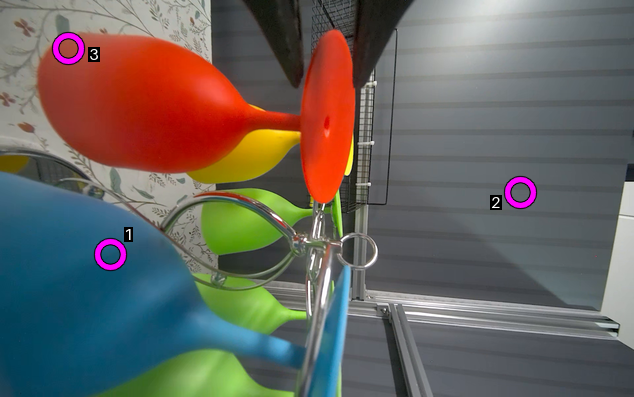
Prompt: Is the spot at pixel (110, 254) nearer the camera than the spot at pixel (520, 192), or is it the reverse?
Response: The spot at pixel (110, 254)

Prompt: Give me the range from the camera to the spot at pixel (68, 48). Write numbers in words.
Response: Four inches

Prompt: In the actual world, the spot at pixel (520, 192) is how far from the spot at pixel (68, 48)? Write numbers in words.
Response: Twenty-seven inches

